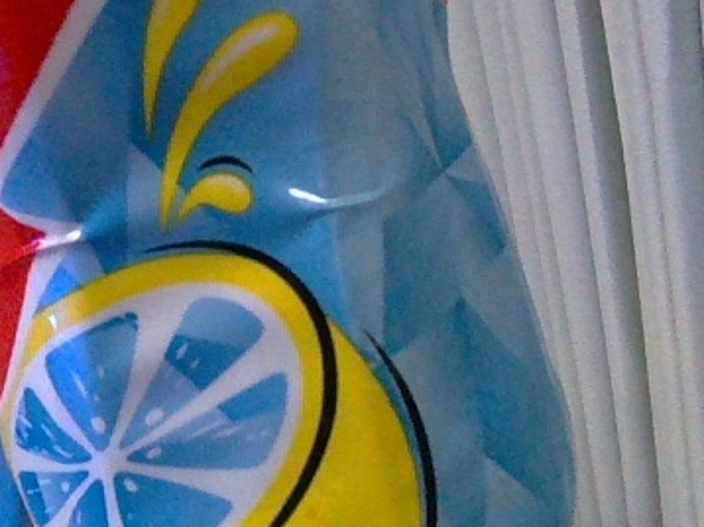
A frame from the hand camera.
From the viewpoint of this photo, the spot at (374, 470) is 6 centimetres away.
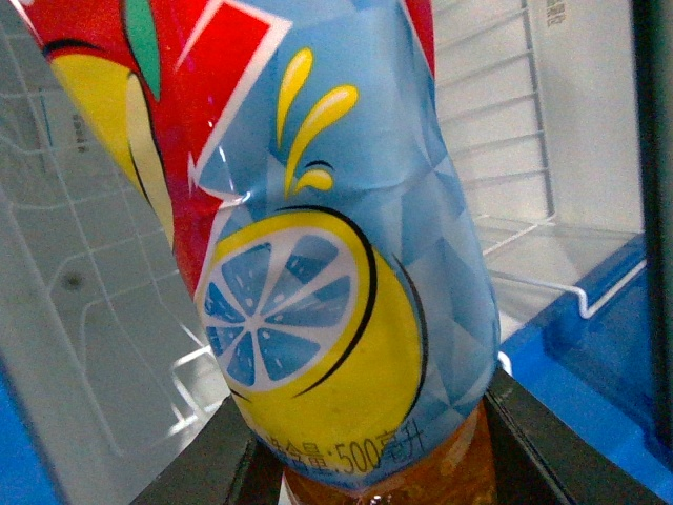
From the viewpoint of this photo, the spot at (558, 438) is 7 centimetres away.
